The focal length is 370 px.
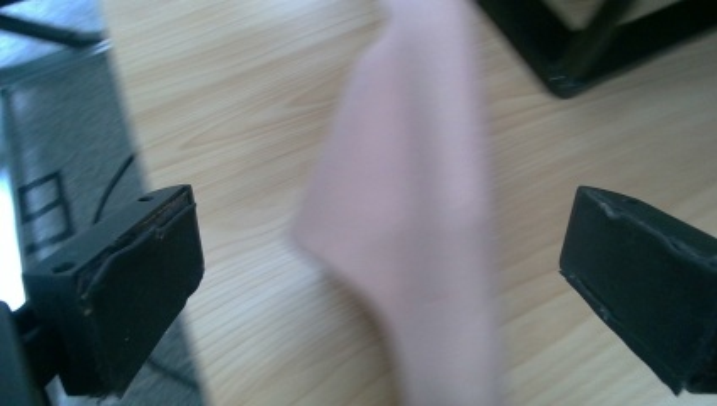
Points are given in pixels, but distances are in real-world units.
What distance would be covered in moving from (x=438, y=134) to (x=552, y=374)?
0.15 m

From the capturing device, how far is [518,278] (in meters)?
0.20

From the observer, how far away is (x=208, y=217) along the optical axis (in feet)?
0.72

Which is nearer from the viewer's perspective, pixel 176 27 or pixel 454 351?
pixel 454 351

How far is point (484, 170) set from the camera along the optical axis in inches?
8.82

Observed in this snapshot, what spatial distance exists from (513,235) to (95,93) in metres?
1.30

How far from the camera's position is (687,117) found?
0.23 m

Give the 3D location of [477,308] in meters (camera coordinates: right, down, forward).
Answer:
(0.064, 0.056, 0.196)

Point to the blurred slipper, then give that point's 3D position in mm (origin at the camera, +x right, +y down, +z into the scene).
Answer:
[415, 220], at (33, 10, 215)

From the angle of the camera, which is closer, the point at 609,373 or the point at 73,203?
the point at 609,373

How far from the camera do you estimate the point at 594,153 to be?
0.23m

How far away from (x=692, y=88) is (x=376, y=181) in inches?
8.58

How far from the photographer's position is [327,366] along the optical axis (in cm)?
19.0

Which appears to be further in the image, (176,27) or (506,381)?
(176,27)

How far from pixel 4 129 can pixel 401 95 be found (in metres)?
1.36

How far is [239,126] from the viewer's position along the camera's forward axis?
242 mm

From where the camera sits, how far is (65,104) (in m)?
1.09

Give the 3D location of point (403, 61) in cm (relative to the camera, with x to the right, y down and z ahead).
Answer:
(3.1, -9.9, 25.5)
